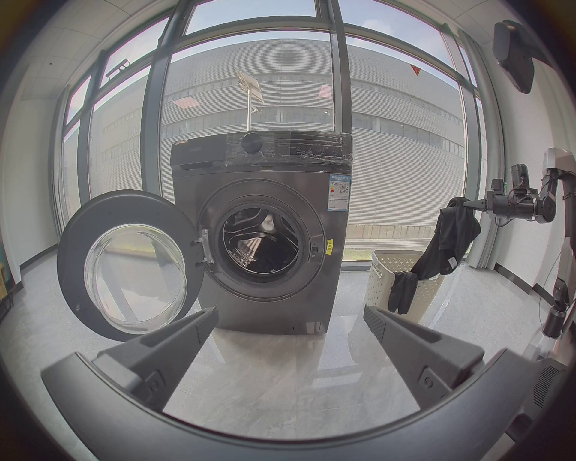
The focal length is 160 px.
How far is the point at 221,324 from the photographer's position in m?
0.650

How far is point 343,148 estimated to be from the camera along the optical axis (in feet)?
1.342

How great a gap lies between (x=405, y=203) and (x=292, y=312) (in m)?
1.213

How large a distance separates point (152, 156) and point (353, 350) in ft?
6.115

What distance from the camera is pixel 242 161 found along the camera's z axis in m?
0.422

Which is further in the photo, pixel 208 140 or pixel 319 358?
pixel 319 358

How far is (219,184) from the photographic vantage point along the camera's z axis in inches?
17.76

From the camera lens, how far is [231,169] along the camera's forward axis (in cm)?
43.4

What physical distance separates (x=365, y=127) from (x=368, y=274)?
1.119m

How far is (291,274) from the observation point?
0.551m

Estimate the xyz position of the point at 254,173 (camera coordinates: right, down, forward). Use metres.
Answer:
(-0.098, -0.169, 0.438)

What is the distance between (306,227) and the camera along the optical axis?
1.647 feet

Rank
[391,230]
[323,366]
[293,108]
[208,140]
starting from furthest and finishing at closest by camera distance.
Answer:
[391,230] → [293,108] → [323,366] → [208,140]

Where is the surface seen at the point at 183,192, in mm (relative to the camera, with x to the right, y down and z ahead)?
(-353, -129, 459)

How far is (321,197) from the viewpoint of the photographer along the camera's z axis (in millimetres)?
459

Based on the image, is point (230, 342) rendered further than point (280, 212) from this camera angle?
Yes

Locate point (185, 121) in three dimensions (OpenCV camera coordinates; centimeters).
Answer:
(-81.2, -86.6, 94.2)

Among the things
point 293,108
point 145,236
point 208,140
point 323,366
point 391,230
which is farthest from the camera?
point 391,230

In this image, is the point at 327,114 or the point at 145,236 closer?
the point at 145,236

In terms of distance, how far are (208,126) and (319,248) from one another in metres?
1.184

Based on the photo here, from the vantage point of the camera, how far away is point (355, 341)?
61.3 cm

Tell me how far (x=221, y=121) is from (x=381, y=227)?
1.497m

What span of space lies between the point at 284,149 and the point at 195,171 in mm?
290
